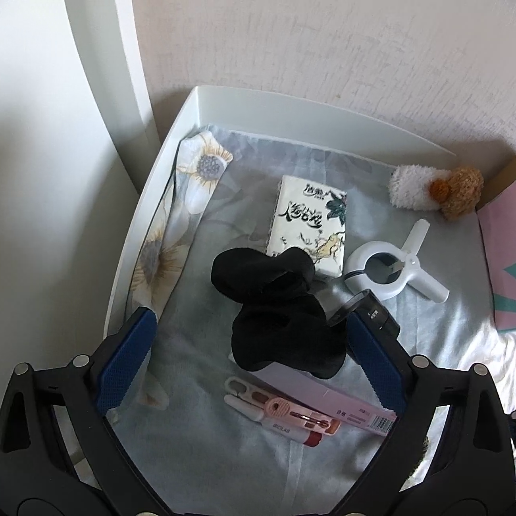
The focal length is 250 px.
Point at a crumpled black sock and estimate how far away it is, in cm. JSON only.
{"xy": [276, 313], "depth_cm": 10.4}
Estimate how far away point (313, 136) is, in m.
0.181
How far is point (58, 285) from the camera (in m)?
0.131
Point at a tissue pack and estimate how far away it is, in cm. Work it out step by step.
Location: (307, 226)
Endpoints: (273, 218), (345, 235)
Apparent size = sqrt((345 - 273)^2 + (235 - 218)^2) = 74 px
Actual size ≈ 4.5 cm
Distance from the camera = focal length * actual size / apparent size = 250 * 4.5 / 74 = 15.2 cm
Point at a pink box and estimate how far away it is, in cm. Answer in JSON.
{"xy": [335, 400], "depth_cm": 10.1}
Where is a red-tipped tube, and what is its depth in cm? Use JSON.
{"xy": [295, 433], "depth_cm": 9.5}
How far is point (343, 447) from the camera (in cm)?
9.6
